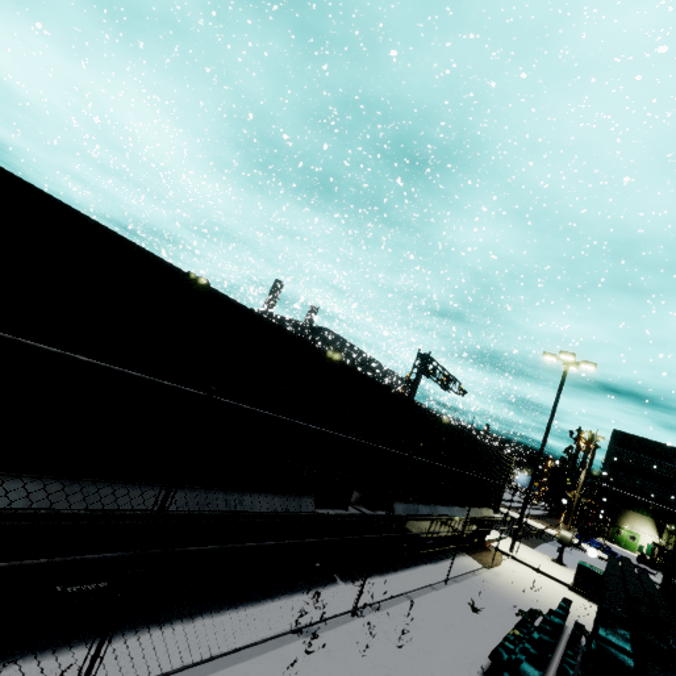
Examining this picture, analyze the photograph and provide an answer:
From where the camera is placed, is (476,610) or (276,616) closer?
(276,616)

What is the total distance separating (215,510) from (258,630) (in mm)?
2053

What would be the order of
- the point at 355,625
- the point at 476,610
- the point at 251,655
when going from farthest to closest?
the point at 476,610, the point at 355,625, the point at 251,655

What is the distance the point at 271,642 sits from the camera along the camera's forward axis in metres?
6.10

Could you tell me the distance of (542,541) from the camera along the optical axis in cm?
3070

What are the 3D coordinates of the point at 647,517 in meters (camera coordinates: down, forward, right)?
(23.95, 55.55, 41.05)

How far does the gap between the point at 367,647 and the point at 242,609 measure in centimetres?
202

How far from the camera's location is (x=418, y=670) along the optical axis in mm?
6927

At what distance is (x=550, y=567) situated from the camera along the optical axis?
65.8 feet

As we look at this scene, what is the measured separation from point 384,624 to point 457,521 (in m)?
6.95

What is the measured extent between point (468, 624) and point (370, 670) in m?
4.45

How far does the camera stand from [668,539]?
47699 mm

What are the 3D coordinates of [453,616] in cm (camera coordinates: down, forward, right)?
(650, 979, 268)

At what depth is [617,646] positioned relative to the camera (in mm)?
3715

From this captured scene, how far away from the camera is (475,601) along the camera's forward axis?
1141 centimetres

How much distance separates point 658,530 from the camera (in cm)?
5455

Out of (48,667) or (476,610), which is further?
(476,610)

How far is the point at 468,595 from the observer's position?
38.5 ft

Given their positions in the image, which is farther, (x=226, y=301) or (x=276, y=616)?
(x=276, y=616)

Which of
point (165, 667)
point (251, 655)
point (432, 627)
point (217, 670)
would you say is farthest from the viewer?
point (432, 627)

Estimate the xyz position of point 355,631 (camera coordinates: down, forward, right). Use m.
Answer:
(5.14, 7.34, 0.31)

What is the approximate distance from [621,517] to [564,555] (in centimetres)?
3840

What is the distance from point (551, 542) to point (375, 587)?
2973cm
